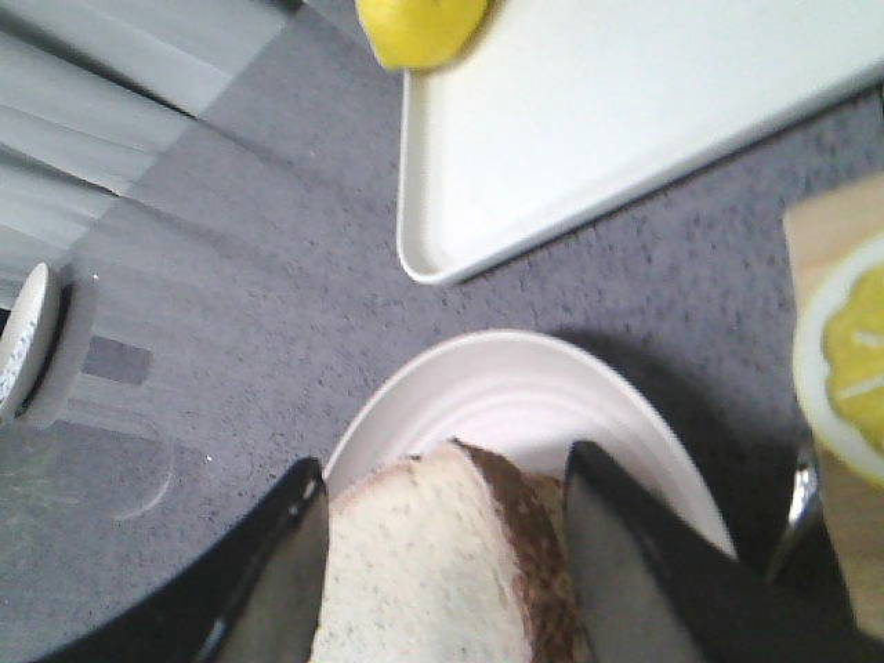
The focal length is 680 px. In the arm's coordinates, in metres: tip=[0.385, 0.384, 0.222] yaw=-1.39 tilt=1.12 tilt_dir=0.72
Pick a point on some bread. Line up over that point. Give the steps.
Bread: at (446, 562)
Going straight down, the gripper lands at: (745, 568)
Error right in the image ≈ -0.049 m
Error up in the image ≈ 0.002 m
Image right, in the arm's axes = (cos(yaw), sin(yaw)) = (cos(-1.39), sin(-1.39)) = (0.180, -0.984)
Image up, in the arm's axes = (-sin(yaw), cos(yaw)) = (0.984, 0.180)
Move = error right * image right + error up * image up = -0.049 * (0.180, -0.984) + 0.002 * (0.984, 0.180) = (-0.007, 0.049) m
Goal = tip + move = (0.385, 0.384) + (-0.007, 0.049) = (0.378, 0.433) m
Length of the move = sqrt((-0.007)^2 + 0.049^2) = 0.049 m
Lined up to begin with (within 0.02 m)? 0.049 >= 0.02, so no
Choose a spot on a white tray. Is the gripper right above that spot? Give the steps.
White tray: at (578, 104)
Going straight down, the gripper lands at: (745, 568)
Error right in the image ≈ -0.023 m
Error up in the image ≈ 0.183 m
Image right, in the arm's axes = (cos(yaw), sin(yaw)) = (cos(-1.39), sin(-1.39)) = (0.180, -0.984)
Image up, in the arm's axes = (-sin(yaw), cos(yaw)) = (0.984, 0.180)
Move = error right * image right + error up * image up = -0.023 * (0.180, -0.984) + 0.183 * (0.984, 0.180) = (0.176, 0.056) m
Goal = tip + move = (0.385, 0.384) + (0.176, 0.056) = (0.561, 0.440) m
Length of the move = sqrt(0.176^2 + 0.056^2) = 0.185 m
Lined up (within 0.02 m)? 0.185 >= 0.02, so no
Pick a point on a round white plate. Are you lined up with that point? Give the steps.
Round white plate: at (520, 394)
Going straight down, the gripper lands at: (745, 568)
Error right in the image ≈ -0.059 m
Error up in the image ≈ 0.064 m
Image right, in the arm's axes = (cos(yaw), sin(yaw)) = (cos(-1.39), sin(-1.39)) = (0.180, -0.984)
Image up, in the arm's axes = (-sin(yaw), cos(yaw)) = (0.984, 0.180)
Move = error right * image right + error up * image up = -0.059 * (0.180, -0.984) + 0.064 * (0.984, 0.180) = (0.052, 0.070) m
Goal = tip + move = (0.385, 0.384) + (0.052, 0.070) = (0.437, 0.454) m
Length of the move = sqrt(0.052^2 + 0.070^2) = 0.087 m
Lined up (within 0.02 m)? 0.087 >= 0.02, so no
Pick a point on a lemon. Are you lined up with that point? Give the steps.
Lemon: at (412, 33)
Going straight down, the gripper lands at: (745, 568)
Error right in the image ≈ -0.081 m
Error up in the image ≈ 0.250 m
Image right, in the arm's axes = (cos(yaw), sin(yaw)) = (cos(-1.39), sin(-1.39)) = (0.180, -0.984)
Image up, in the arm's axes = (-sin(yaw), cos(yaw)) = (0.984, 0.180)
Move = error right * image right + error up * image up = -0.081 * (0.180, -0.984) + 0.250 * (0.984, 0.180) = (0.231, 0.125) m
Goal = tip + move = (0.385, 0.384) + (0.231, 0.125) = (0.616, 0.509) m
Length of the move = sqrt(0.231^2 + 0.125^2) = 0.263 m
Lined up (within 0.02 m)? 0.263 >= 0.02, so no
